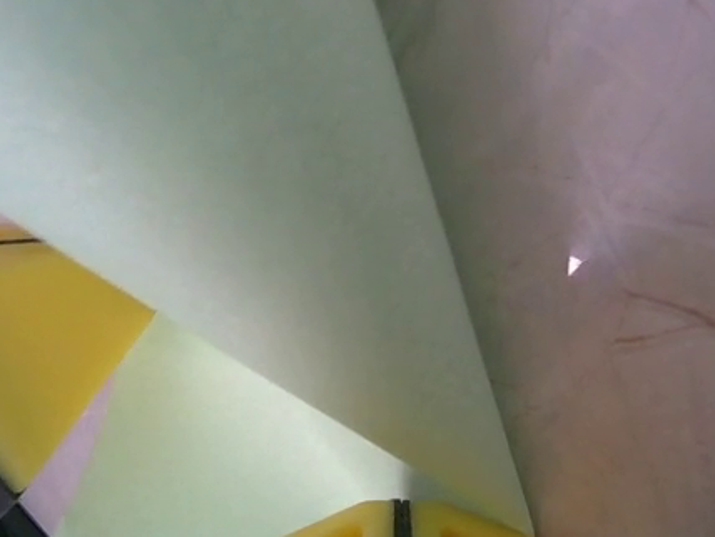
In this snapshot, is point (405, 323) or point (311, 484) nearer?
point (405, 323)

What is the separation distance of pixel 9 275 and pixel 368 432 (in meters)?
0.059

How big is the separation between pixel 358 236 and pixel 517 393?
0.079 ft

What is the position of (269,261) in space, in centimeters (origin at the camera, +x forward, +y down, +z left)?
(7.6, -0.1, 1.0)

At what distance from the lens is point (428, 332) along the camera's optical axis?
73mm

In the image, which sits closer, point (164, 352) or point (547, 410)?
point (547, 410)

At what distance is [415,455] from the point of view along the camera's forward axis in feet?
0.264

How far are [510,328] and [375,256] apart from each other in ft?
0.054

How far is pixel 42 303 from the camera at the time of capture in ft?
0.337

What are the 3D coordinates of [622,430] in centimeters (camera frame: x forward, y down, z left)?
(6.2, 1.6, -2.6)

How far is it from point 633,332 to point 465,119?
25 millimetres

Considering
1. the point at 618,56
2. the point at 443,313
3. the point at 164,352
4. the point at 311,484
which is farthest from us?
the point at 164,352

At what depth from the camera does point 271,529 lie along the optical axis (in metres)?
0.123

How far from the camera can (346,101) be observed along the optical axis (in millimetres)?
66

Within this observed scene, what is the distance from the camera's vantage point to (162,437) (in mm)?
143

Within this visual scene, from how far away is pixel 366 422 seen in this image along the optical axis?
0.081m

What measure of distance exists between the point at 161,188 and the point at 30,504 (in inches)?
13.52

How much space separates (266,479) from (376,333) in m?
0.056

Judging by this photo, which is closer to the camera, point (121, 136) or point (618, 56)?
point (618, 56)

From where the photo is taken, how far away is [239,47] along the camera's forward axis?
6.7cm

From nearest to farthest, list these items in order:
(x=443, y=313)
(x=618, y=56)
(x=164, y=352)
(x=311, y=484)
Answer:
(x=618, y=56)
(x=443, y=313)
(x=311, y=484)
(x=164, y=352)

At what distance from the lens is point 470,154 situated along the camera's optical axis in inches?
2.44

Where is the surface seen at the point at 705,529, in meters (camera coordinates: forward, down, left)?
(0.059, 0.025, -0.033)
